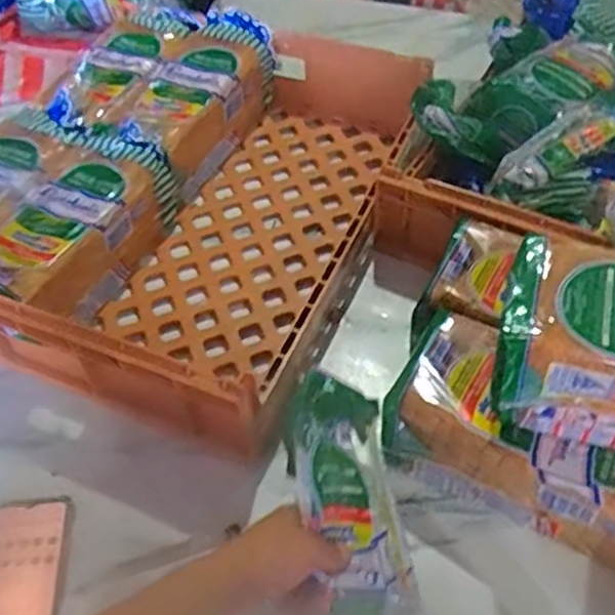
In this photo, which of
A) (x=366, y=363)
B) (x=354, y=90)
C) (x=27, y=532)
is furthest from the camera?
(x=354, y=90)

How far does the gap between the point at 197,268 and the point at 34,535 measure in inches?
13.48

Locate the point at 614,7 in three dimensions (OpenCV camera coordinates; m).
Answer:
(0.434, -0.424, 0.966)

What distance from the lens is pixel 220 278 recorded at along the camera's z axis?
0.817 m

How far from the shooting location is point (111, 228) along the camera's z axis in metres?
0.755

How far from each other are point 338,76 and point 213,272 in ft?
1.190

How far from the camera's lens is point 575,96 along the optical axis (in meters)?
0.810

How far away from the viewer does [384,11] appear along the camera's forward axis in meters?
1.234

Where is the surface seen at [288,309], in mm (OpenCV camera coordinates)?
(-21, 1, 773)

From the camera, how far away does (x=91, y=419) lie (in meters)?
0.707

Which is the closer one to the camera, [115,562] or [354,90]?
[115,562]

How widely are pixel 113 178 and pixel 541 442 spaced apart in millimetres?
520

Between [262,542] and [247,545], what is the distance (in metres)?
0.011

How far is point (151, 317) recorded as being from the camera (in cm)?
78.0

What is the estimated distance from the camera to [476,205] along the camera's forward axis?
2.360ft

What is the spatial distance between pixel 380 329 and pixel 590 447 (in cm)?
26.9

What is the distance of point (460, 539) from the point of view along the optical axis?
0.622 metres

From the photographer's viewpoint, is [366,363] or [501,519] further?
[366,363]

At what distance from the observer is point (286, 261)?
0.821 meters

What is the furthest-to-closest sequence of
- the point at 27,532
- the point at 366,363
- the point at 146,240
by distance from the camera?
the point at 146,240 → the point at 366,363 → the point at 27,532

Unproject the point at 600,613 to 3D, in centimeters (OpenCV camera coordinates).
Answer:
(23.7, 24.7, 58.2)

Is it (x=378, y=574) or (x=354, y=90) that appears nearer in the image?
(x=378, y=574)

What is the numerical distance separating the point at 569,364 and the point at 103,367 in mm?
410
